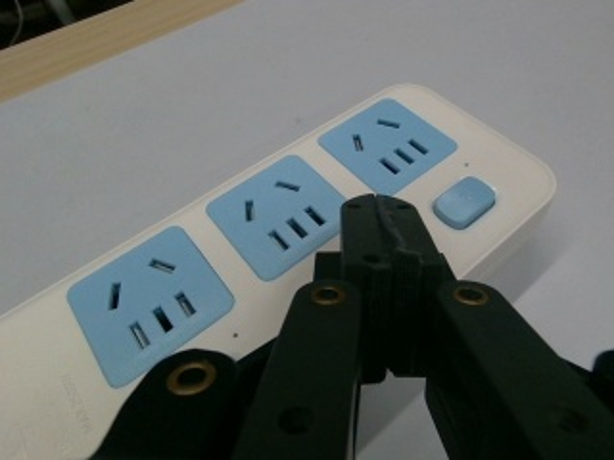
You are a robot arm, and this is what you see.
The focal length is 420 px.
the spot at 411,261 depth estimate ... 7.7 centimetres
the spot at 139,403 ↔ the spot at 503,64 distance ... 21.1 centimetres
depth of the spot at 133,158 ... 18.5 centimetres
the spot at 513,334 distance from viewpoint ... 6.2 centimetres
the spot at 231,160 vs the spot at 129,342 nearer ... The spot at 129,342
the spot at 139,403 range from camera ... 5.7 centimetres
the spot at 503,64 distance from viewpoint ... 19.6 centimetres
